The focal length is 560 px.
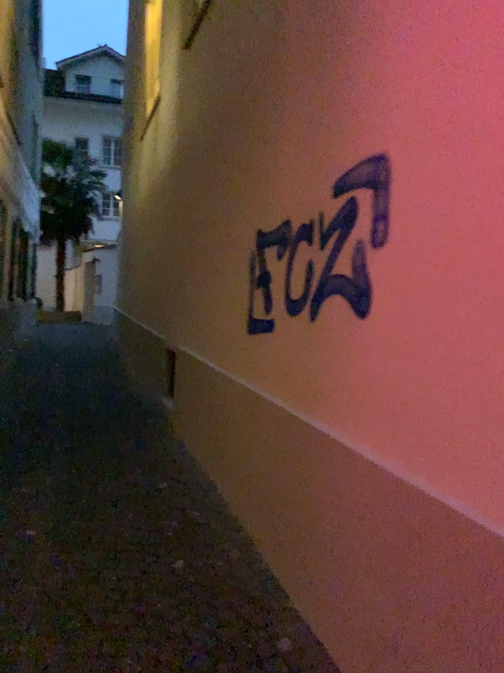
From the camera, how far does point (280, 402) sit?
8.63 feet

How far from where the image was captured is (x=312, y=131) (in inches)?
96.0

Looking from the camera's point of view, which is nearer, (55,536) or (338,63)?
(338,63)

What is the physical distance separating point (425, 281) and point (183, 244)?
354cm

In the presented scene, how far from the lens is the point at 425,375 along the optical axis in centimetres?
160

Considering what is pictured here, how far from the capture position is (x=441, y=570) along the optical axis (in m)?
1.44

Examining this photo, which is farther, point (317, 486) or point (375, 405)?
point (317, 486)

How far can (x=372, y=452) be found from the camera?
1.86 metres

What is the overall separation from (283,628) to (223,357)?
1.79 meters

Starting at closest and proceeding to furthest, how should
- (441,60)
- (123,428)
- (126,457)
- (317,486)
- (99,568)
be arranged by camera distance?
(441,60) < (317,486) < (99,568) < (126,457) < (123,428)

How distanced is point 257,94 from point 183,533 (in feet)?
8.05

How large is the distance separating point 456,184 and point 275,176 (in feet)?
4.92

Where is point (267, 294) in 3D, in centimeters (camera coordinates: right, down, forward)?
(9, -18, 291)

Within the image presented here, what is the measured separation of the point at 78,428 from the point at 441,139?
13.4 feet

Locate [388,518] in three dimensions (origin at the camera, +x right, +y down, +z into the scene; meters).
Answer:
(0.42, 0.57, 1.69)

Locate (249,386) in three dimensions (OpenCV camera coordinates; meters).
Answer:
(-0.01, 0.31, 3.04)

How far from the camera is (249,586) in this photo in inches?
97.1

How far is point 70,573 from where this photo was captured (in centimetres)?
256

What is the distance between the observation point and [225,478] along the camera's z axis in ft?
11.2

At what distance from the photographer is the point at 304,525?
229 cm

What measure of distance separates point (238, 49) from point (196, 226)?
4.59 feet

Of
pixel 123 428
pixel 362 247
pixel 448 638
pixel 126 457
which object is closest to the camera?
pixel 448 638

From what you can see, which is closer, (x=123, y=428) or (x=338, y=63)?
(x=338, y=63)
